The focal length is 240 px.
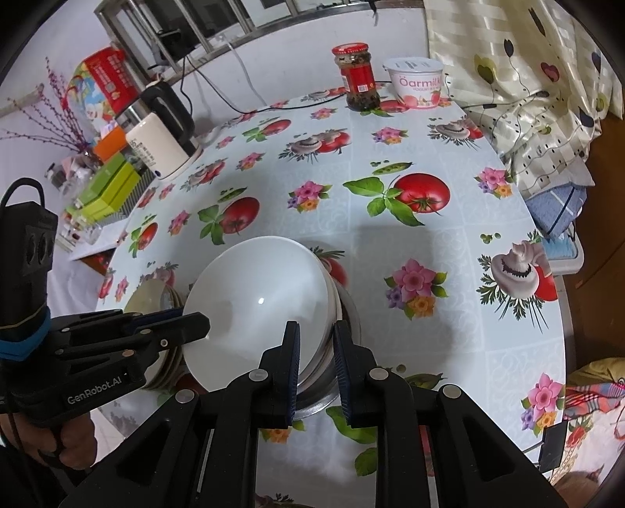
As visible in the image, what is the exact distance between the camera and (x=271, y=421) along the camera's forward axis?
0.066 metres

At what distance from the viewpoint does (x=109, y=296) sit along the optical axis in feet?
1.216

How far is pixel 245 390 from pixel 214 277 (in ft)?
0.396

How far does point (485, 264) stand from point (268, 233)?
0.246 meters

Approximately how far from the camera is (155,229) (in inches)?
16.03

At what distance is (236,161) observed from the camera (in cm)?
41.6

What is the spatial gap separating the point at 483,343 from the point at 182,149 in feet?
2.139

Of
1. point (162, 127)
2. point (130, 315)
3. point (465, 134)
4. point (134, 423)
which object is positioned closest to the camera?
point (130, 315)

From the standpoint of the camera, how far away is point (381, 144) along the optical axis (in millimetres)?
314

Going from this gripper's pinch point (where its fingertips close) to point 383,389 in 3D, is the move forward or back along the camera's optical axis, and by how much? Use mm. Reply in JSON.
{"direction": "back", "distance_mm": 59}

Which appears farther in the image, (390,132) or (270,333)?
(390,132)

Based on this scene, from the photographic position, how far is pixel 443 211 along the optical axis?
228 millimetres

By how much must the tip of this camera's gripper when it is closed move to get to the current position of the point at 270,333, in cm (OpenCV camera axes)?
(-3.2, 1.5, 4.6)

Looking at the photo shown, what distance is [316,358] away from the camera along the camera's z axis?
12.4 centimetres

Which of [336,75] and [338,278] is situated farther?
[336,75]

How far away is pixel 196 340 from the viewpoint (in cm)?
15.3

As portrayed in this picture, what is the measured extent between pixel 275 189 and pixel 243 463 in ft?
1.084

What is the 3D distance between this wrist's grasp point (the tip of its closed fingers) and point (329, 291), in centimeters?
2.4

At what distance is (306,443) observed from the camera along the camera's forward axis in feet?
0.538

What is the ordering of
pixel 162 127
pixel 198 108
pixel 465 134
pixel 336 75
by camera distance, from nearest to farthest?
pixel 465 134 < pixel 162 127 < pixel 336 75 < pixel 198 108

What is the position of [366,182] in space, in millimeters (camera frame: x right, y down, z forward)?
(68, -104, 283)

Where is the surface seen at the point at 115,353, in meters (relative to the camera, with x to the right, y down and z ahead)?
(-0.098, 0.044, 0.084)

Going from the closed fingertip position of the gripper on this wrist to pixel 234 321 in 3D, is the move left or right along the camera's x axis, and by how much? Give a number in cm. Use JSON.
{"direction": "left", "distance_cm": 6.2}

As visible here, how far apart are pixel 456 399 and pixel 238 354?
151 millimetres

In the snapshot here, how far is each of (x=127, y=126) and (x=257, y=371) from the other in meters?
0.614

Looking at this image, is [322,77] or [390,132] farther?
[322,77]

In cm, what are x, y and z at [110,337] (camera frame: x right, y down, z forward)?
(-14.6, 5.2, 12.3)
